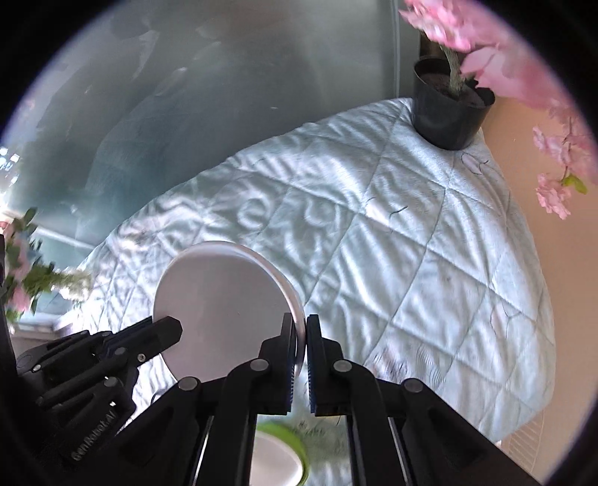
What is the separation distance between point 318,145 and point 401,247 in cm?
19.1

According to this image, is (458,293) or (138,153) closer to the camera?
(458,293)

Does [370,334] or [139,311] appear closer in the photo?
[370,334]

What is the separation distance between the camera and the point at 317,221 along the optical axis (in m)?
0.303

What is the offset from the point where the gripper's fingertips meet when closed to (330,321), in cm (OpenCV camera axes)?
(3.5, 3.9, 14.2)

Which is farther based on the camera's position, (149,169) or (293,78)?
(149,169)

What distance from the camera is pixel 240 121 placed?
42.6cm

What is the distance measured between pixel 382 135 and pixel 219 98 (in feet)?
1.094

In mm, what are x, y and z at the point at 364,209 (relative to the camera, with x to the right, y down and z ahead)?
(83, -64, 287)

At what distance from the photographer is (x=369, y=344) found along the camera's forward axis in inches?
9.99

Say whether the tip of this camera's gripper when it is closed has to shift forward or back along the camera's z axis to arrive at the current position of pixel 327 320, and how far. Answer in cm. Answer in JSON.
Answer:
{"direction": "forward", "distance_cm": 14.3}

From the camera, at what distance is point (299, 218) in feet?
1.020

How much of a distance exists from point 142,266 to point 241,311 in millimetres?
369

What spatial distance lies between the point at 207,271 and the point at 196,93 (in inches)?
16.72

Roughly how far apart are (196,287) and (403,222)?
0.805 feet

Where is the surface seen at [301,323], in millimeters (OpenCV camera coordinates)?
(0, 31, 106)

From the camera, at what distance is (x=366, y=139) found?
0.302 m

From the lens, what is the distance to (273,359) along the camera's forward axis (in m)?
0.082

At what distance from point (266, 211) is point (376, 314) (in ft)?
0.676

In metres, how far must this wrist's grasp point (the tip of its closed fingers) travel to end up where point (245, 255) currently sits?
0.050

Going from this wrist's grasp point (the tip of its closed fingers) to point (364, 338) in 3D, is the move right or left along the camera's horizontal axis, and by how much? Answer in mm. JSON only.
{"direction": "right", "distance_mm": 75}

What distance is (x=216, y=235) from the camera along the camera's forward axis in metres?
0.342

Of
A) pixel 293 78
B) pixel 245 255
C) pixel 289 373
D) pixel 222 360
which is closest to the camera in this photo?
pixel 289 373

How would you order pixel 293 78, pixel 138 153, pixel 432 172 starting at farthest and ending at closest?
pixel 138 153, pixel 293 78, pixel 432 172

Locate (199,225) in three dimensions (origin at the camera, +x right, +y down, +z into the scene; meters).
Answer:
(-0.171, -0.055, 0.357)

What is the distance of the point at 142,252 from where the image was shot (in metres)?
0.392

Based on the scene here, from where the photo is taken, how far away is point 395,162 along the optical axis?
286 millimetres
